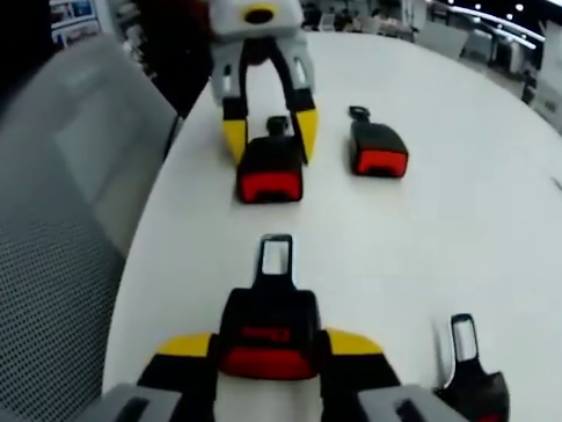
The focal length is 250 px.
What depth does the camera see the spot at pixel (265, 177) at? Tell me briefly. Estimated at 18.1cm.
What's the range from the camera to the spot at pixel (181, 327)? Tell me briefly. 13.0cm from the camera.
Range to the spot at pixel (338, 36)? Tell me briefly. 105.7cm.
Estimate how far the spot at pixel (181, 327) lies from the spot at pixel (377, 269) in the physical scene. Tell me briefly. 13.3cm
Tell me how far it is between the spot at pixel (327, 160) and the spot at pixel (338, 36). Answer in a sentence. It's about 125.0cm.
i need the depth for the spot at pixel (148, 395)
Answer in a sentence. It's 4.8cm away.
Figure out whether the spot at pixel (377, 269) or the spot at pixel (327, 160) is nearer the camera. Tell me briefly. Closer: the spot at pixel (377, 269)
